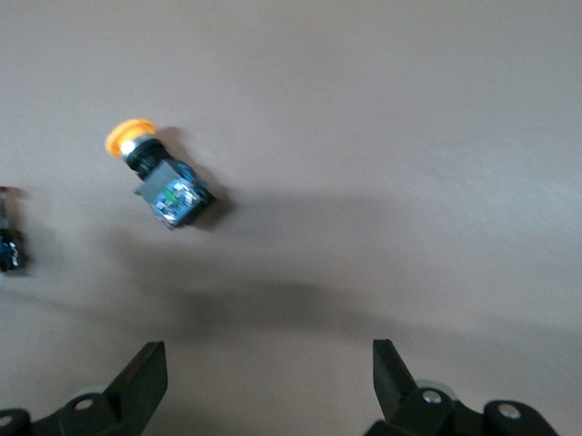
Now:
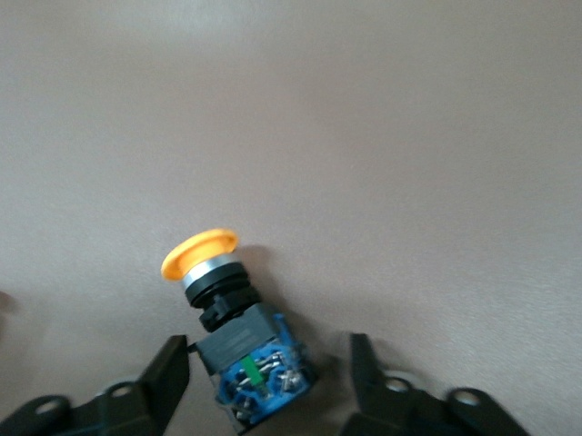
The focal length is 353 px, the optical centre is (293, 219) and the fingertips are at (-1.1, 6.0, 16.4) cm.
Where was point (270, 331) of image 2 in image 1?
[176, 173]
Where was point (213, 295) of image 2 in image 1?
[140, 160]
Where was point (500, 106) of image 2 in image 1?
out of view
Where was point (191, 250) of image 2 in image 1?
[122, 135]
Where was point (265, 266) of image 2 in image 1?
[177, 139]
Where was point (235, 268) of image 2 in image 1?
[152, 142]
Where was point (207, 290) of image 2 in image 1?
[138, 158]
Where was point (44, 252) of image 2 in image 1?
[32, 156]
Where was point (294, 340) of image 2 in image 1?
[195, 178]
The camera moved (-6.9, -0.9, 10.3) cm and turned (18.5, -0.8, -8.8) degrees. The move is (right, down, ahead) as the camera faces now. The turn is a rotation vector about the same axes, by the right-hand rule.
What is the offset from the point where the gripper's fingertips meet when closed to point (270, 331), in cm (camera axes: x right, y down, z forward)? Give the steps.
Match in image 1: (176, 173)
Lens distortion: small
Corrected for the turn = (176, 173) rotated by (-18.5, 0.8, 8.8) degrees = (181, 270)
Shift in x = 181 - 270 = -89 px
Pixels from centre = 181 - 293 = -112 px
Depth = (focal length * move right - pixels from centre * move ahead) / shift = (353 * (-6.9) - (-112) * 10.3) / (-89) = (-2435.7 - (-1153.6)) / (-89) = -1282.1 / (-89) = 14.4 cm
Right of the camera = (x - centre x) * depth / focal length = (270 - 293) * 14.4 / 353 = -0.9 cm
Down from the camera = (y - centre y) * depth / focal length = (331 - 219) * 14.4 / 353 = 4.6 cm
From the fingertips = (right, down, depth) - fingertips = (-0.9, 4.6, 14.4) - (-1.1, 6.0, 16.4) = (0.2, -1.4, -2.0) cm
Would the fingertips close on that exact spot? maybe
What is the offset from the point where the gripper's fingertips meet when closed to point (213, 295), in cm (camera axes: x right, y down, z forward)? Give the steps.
Match in image 1: (140, 160)
Lens distortion: small
Corrected for the turn = (140, 160) rotated by (-18.5, 0.8, 8.8) degrees = (149, 252)
Shift in x = 149 - 213 = -64 px
Pixels from centre = 149 - 293 = -144 px
Depth = (focal length * move right - pixels from centre * move ahead) / shift = (353 * (-6.9) - (-144) * 10.3) / (-64) = (-2435.7 - (-1483.2)) / (-64) = -952.5 / (-64) = 14.9 cm
Right of the camera = (x - centre x) * depth / focal length = (213 - 293) * 14.9 / 353 = -3.4 cm
Down from the camera = (y - centre y) * depth / focal length = (295 - 219) * 14.9 / 353 = 3.2 cm
From the fingertips = (right, down, depth) - fingertips = (-3.4, 3.2, 14.9) - (-1.1, 6.0, 16.4) = (-2.3, -2.8, -1.5) cm
Would the fingertips close on that exact spot? no
